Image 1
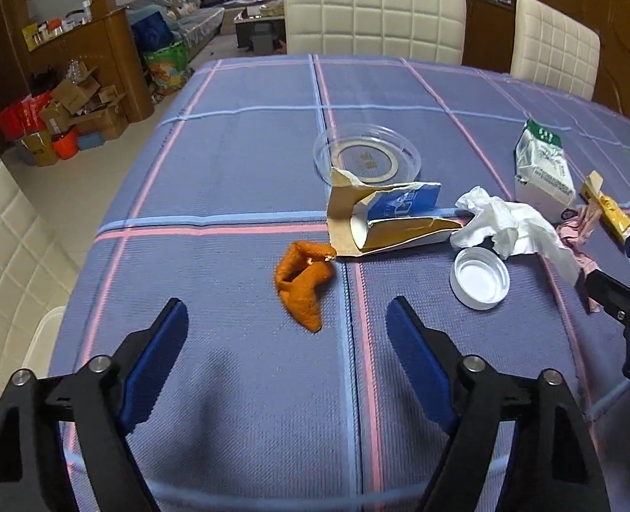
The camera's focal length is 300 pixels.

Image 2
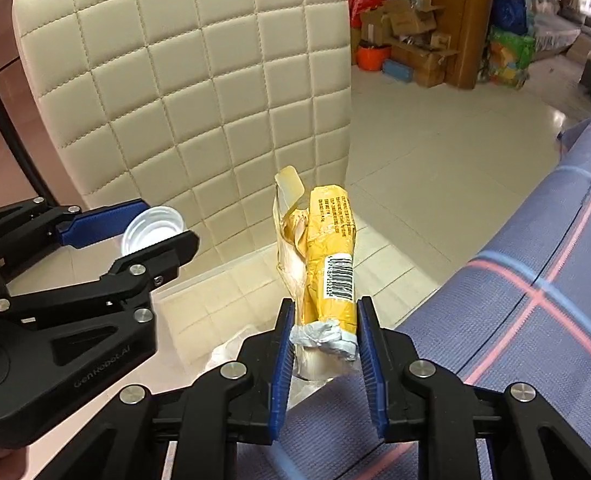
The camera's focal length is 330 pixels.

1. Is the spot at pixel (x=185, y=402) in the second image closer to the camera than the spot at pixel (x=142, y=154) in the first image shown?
yes
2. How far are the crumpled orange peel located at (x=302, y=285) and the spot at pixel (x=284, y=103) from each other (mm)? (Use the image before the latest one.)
236 mm
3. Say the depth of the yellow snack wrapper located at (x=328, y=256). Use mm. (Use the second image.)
123 mm
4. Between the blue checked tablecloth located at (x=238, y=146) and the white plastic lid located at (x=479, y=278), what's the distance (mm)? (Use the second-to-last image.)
218 mm
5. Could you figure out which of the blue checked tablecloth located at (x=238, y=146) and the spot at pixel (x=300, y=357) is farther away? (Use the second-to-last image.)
the blue checked tablecloth located at (x=238, y=146)
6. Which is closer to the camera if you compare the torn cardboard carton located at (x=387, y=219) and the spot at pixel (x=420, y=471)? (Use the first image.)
the spot at pixel (x=420, y=471)
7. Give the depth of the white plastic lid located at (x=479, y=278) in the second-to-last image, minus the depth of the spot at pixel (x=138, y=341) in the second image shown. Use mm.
65 mm
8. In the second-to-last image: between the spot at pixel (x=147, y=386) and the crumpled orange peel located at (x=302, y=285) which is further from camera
the crumpled orange peel located at (x=302, y=285)
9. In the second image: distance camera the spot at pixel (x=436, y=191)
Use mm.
1268 mm
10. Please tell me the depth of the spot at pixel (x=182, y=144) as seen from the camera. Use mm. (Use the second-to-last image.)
255 mm
